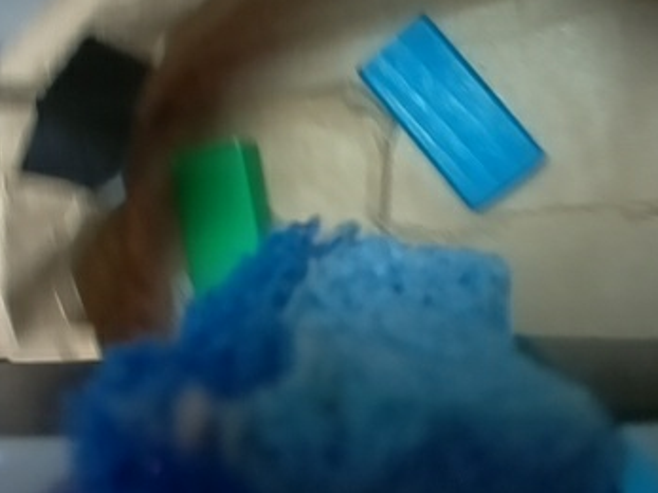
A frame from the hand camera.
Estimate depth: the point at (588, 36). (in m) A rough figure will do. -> 0.20 m.
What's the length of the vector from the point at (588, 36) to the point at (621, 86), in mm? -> 19 mm.
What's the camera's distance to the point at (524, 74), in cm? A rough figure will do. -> 21 cm.
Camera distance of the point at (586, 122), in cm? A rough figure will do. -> 20 cm.
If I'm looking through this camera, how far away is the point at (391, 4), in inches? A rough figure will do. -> 8 in.
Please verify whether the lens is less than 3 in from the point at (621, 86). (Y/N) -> N.
